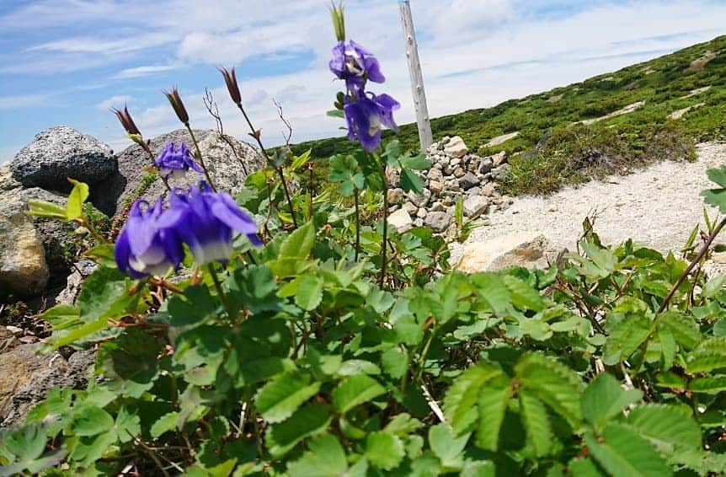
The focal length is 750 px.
### How far does the camera sit from the purple flower at column 208, row 222 in inches? Use a full sentence.
Along the camera's viewing axis, the purple flower at column 208, row 222 is 13.1 inches out.

### What's your best estimate of how long the cluster of purple flowers at column 181, row 227 is in inches? Use a full sentence.
Along its longest axis, the cluster of purple flowers at column 181, row 227 measures 2.4 inches.

### Tell me if the purple flower at column 208, row 222 would slide into a 0.9 inches opening without touching the sides.
No.

